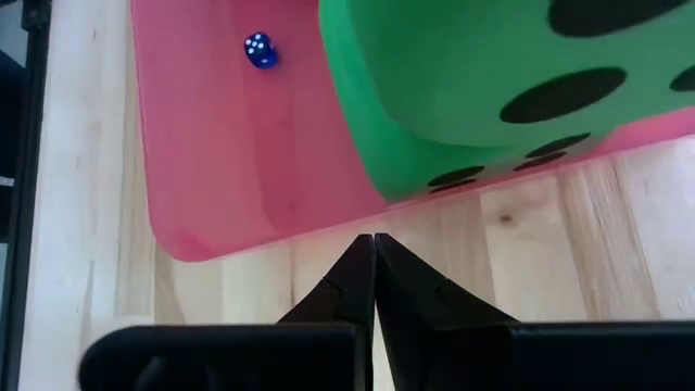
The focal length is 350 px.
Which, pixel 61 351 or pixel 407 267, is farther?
pixel 61 351

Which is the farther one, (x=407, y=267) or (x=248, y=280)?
(x=248, y=280)

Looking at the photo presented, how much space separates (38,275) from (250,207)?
15.5 centimetres

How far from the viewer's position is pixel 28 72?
0.254m

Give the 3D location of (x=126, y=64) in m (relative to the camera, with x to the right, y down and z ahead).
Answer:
(-0.144, -0.086, 0.231)

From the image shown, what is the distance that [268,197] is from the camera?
7.30 inches

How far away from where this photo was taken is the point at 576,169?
0.151 m

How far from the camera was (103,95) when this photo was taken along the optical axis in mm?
232

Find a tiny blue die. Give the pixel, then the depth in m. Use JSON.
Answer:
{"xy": [260, 49], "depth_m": 0.189}

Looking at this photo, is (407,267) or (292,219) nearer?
(407,267)

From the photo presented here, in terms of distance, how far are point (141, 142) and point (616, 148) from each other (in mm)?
251

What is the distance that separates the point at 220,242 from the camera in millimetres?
188

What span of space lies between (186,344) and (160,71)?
23.0 cm

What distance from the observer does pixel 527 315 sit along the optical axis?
0.147 meters

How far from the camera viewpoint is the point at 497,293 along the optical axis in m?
0.152

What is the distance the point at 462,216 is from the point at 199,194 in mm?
139

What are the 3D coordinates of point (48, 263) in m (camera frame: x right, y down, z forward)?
(-0.188, 0.044, 0.221)

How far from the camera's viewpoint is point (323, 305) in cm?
6.3
